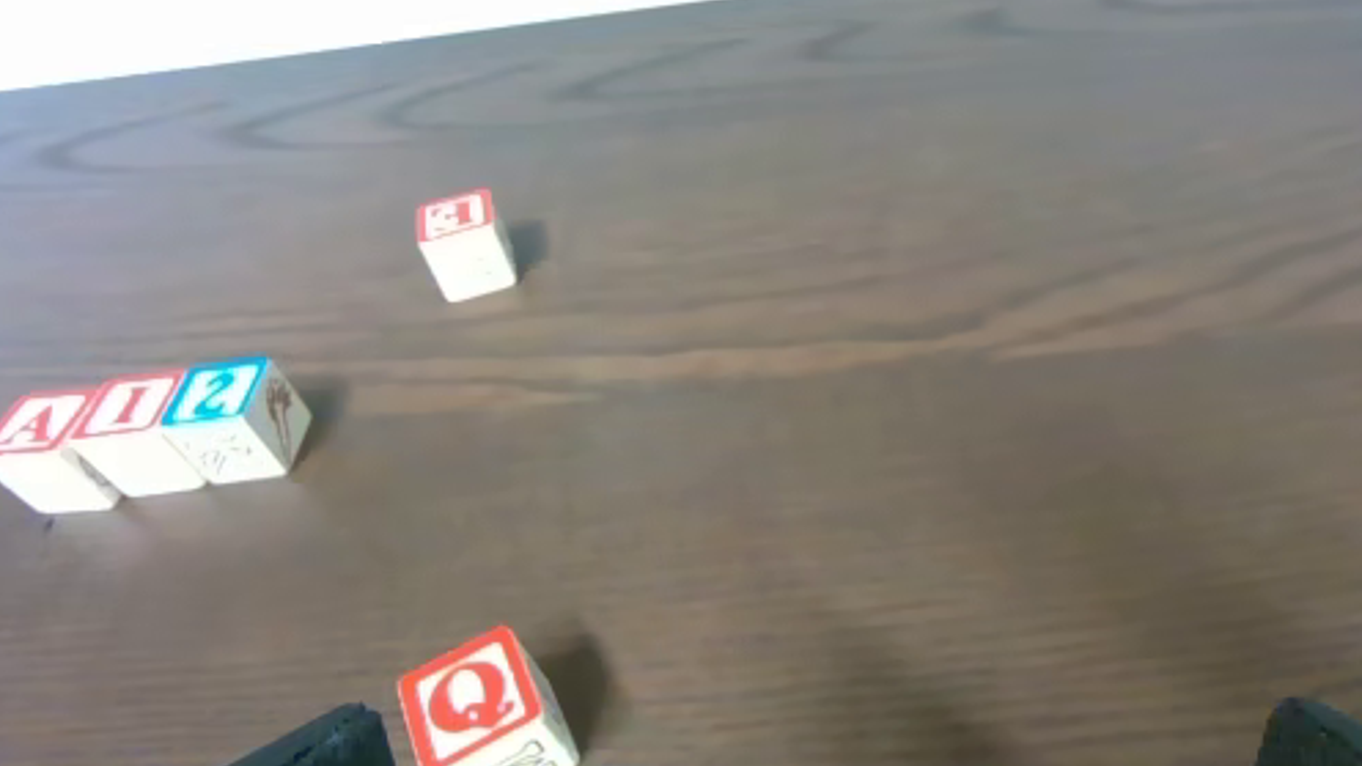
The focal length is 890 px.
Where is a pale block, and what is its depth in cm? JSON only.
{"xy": [26, 454], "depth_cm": 29.1}
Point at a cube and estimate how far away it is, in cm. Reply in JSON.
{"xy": [495, 750], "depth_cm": 20.7}
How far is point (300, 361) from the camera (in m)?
0.354
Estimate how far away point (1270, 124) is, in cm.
39.2
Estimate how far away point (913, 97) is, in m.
0.441
